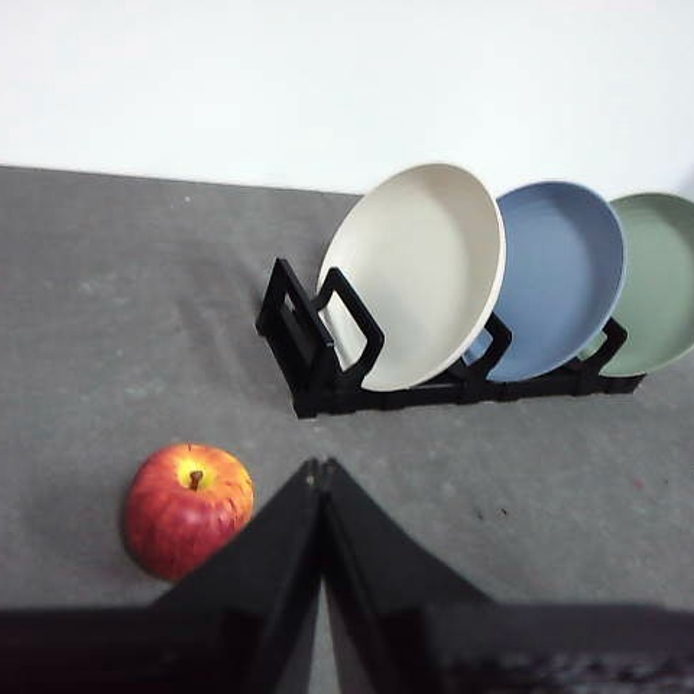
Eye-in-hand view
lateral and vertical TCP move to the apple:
0.070 m to the left; 0.130 m down
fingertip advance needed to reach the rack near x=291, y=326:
0.410 m
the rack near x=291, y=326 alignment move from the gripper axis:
0.024 m to the left; 0.105 m down
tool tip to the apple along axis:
0.194 m
